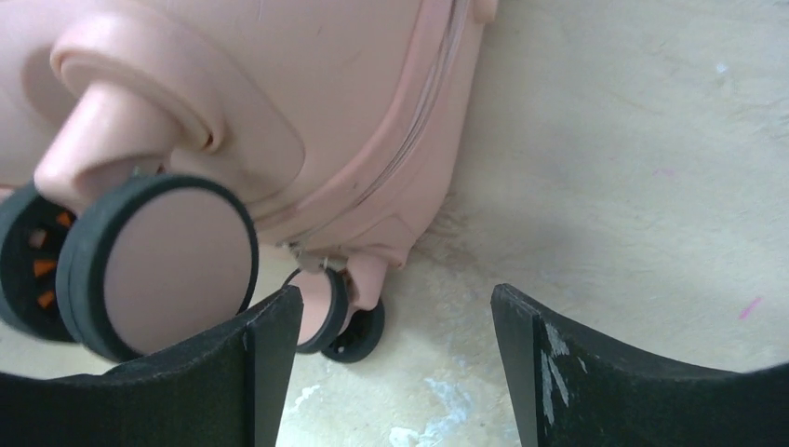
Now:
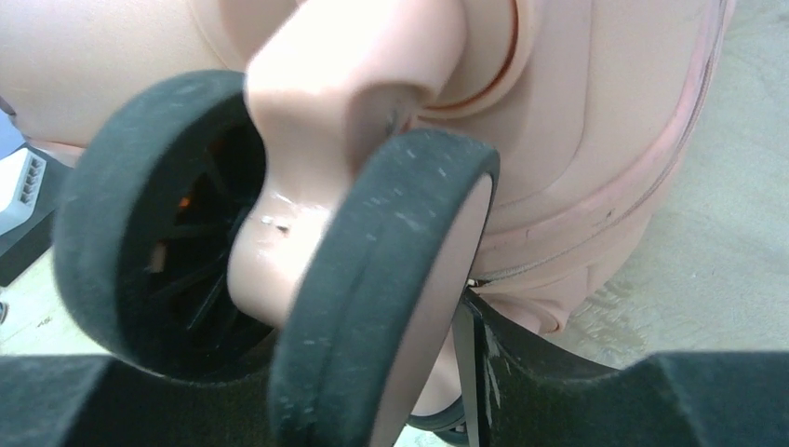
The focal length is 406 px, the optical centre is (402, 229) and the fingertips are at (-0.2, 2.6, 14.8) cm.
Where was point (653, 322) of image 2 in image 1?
[483, 242]
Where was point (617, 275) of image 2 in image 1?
[456, 211]
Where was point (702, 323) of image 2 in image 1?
[516, 237]
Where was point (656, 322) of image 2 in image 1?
[485, 242]
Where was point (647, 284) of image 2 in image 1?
[478, 213]
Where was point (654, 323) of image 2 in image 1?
[484, 243]
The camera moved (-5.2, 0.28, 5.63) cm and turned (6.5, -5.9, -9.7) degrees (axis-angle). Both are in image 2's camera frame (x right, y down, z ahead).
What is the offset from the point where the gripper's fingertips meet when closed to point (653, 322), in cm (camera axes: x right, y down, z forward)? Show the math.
In image 1: (483, 242)
Lens distortion: small
Without the rotation = (483, 242) rotated by (-6.5, 5.9, 9.7) degrees = (521, 307)
Disparity in x = 521 - 653 = -132 px
Pixels from centre = 521 - 402 = 119 px
Depth = (focal length * move right - pixels from centre * move ahead) / disparity = (406 * (-5.2) - 119 * 5.63) / (-132) = (-2111.2 - 669.97) / (-132) = -2781.17 / (-132) = 21.1 cm
Right of the camera ≈ 13.2 cm
Down from the camera ≈ 4.9 cm
Offset = (right, down, depth) - fingertips = (13.2, 4.9, 21.1) - (-0.2, 2.6, 14.8) = (13.4, 2.3, 6.3) cm
Would closing now pinch that exact spot? no
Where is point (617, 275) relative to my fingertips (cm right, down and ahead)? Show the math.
In image 1: (456, 211)
Lens distortion: small
Without the rotation = (456, 211) rotated by (-6.5, 5.9, 9.7) degrees = (498, 270)
Disparity in x = 498 - 617 = -119 px
Pixels from centre = 498 - 402 = 96 px
Depth = (focal length * move right - pixels from centre * move ahead) / disparity = (406 * (-5.2) - 96 * 5.63) / (-119) = (-2111.2 - 540.48) / (-119) = -2651.68 / (-119) = 22.3 cm
Right of the camera = (x - centre x) * depth / focal length = (617 - 402) * 22.3 / 406 = 11.8 cm
Down from the camera = (y - centre y) * depth / focal length = (275 - 229) * 22.3 / 406 = 2.5 cm
Offset = (right, down, depth) - fingertips = (11.8, 2.5, 22.3) - (-0.2, 2.6, 14.8) = (12.0, -0.1, 7.5) cm
Would closing now pinch that exact spot? no
